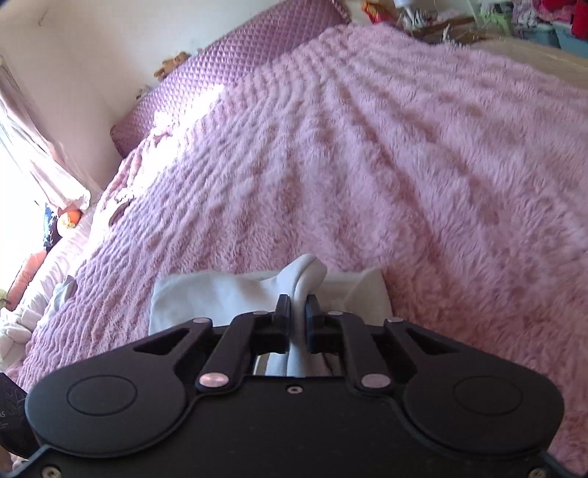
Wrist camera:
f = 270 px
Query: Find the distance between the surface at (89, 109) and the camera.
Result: 163.9 cm.
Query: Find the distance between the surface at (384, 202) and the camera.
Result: 23.9 cm.
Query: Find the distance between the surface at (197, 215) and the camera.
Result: 47.5 cm.
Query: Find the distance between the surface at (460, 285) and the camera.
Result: 14.4 cm.
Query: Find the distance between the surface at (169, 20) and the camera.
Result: 146.4 cm.
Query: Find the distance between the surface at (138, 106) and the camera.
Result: 173.2 cm.
